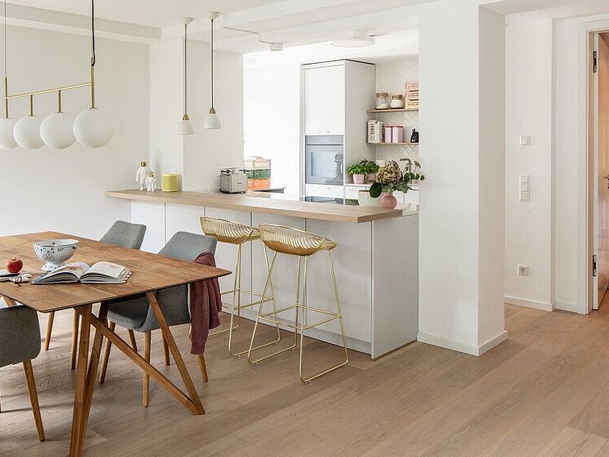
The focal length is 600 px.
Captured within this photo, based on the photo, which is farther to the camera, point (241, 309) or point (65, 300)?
point (241, 309)

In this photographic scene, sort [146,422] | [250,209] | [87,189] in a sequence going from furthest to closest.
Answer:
1. [87,189]
2. [250,209]
3. [146,422]

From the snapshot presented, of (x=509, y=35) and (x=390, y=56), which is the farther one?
(x=390, y=56)

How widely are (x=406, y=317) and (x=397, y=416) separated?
1131 mm

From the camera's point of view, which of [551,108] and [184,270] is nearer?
[184,270]

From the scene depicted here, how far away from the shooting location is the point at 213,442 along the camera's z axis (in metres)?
2.77

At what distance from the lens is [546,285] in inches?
196

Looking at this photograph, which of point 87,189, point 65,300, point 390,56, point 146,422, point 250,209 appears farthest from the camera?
point 390,56

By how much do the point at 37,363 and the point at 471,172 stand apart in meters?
3.00

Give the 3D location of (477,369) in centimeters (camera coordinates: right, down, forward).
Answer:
(104, 85, 370)

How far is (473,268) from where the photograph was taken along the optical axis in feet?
12.7

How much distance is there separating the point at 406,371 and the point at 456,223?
3.30ft

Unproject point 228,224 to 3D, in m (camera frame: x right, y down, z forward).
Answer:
(-0.50, -0.03, 3.95)

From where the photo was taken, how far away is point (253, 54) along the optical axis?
6.42 metres

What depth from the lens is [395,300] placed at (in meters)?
4.00

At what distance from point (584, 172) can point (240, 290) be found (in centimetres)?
284

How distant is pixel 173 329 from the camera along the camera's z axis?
4.46 m

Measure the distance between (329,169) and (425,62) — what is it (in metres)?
3.24

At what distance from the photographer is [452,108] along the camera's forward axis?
386cm

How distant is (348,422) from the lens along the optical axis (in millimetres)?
2994

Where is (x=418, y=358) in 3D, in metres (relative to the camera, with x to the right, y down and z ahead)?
(0.72, 0.83, 3.88)

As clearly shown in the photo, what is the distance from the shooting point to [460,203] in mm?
3899

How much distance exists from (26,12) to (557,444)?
453cm
